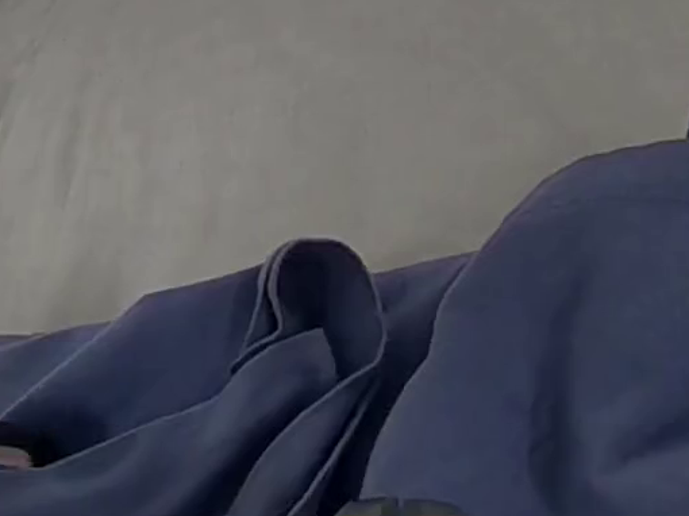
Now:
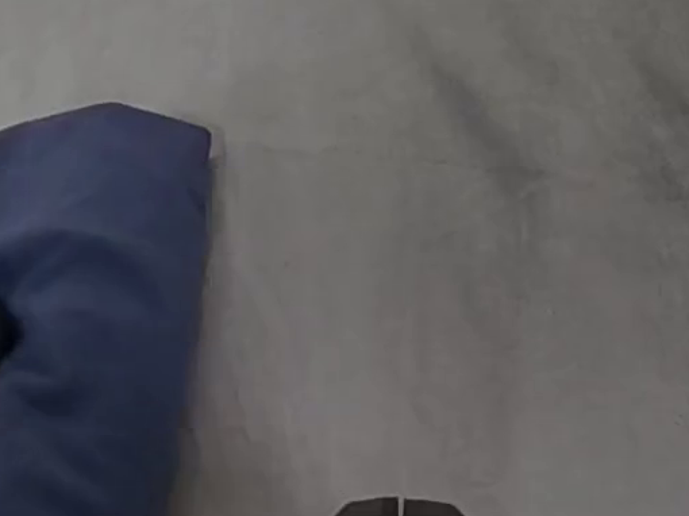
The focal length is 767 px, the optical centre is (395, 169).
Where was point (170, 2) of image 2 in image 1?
[308, 75]
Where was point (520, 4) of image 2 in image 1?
[683, 131]
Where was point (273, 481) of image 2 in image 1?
out of view
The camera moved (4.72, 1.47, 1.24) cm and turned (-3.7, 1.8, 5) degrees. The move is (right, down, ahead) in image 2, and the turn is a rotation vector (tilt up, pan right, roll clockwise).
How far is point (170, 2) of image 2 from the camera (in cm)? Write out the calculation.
Match in image 1: (308, 75)
Lens distortion: too large to triangulate
Depth by eye ≈ 34.4 cm
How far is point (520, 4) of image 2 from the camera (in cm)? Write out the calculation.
Match in image 1: (683, 131)
Lens distortion: too large to triangulate
Depth by eye ≈ 23.5 cm
